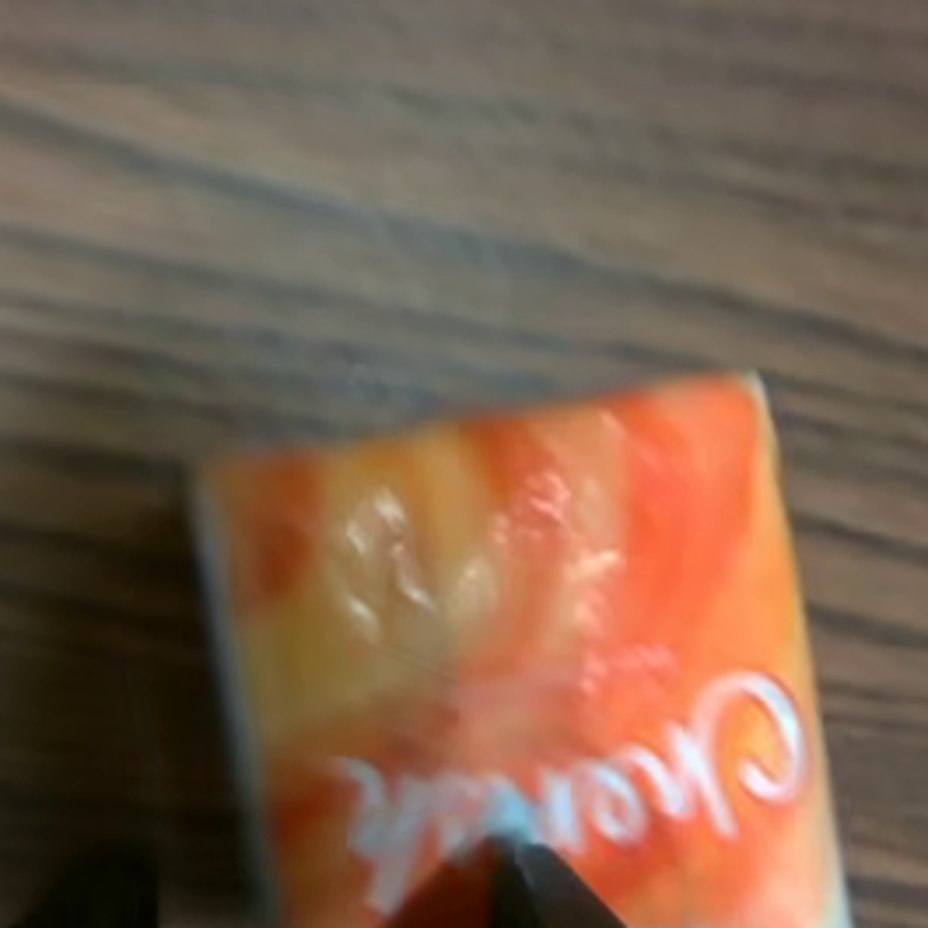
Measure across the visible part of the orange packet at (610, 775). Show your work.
Physical size ≈ 5.1 cm
Endpoints: (256, 834), (822, 740)
Size in the image = √((822 − 256)² + (834 − 740)²) = 574 px
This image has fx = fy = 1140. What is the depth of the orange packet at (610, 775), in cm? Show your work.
Distance from the camera = focal length × physical size ÷ size in the image = 1140 × 5.1 ÷ 574 = 10.1 cm
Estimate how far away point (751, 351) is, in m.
0.127
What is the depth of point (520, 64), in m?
0.124
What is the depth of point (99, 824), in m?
0.116
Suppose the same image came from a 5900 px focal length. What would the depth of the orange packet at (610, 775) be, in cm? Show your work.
Distance from the camera = focal length × physical size ÷ size in the image = 5900 × 5.1 ÷ 574 = 52.4 cm
